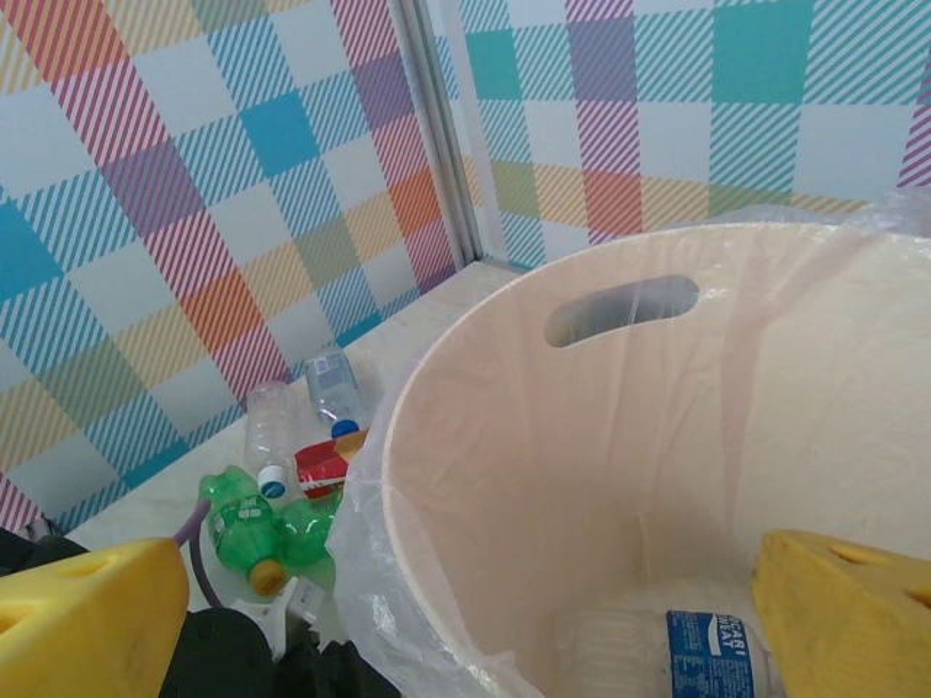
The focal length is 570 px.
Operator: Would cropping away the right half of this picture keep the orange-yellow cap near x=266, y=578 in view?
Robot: yes
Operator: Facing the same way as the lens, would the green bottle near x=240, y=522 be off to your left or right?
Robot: left
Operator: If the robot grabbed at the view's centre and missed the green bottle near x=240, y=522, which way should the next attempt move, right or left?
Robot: left
